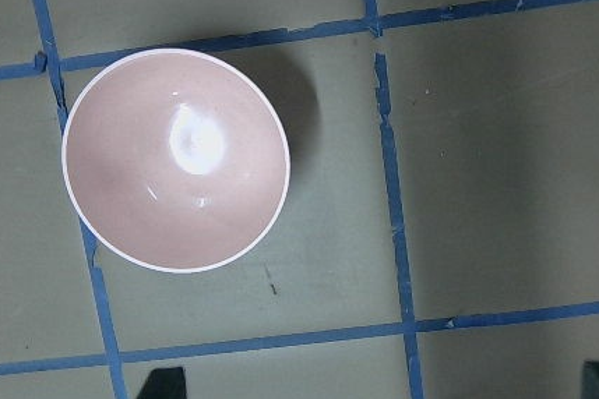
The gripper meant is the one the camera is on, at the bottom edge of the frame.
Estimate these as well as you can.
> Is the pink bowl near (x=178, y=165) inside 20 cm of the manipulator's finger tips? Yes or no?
No.
